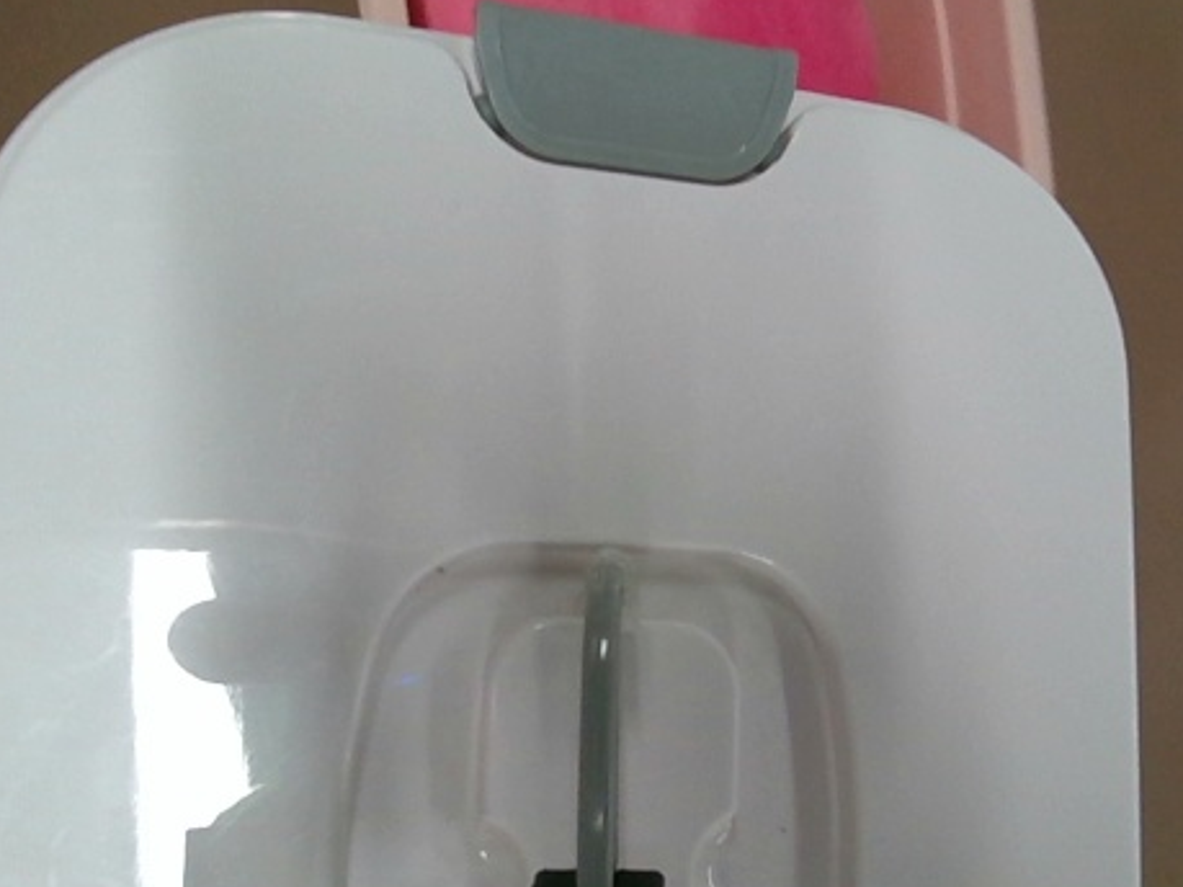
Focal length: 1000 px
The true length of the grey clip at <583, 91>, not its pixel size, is 5.7 centimeters.
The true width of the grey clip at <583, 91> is 2.6 centimeters.
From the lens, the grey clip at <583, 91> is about 18.6 centimeters away.
